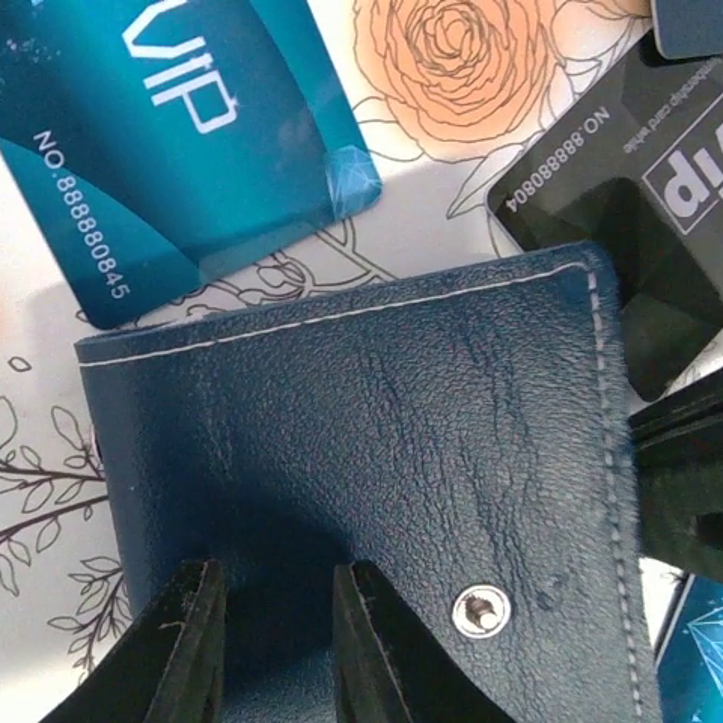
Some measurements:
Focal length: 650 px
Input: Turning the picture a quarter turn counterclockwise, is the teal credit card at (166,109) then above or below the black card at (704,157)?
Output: Below
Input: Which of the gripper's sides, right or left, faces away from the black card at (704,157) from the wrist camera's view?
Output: Left
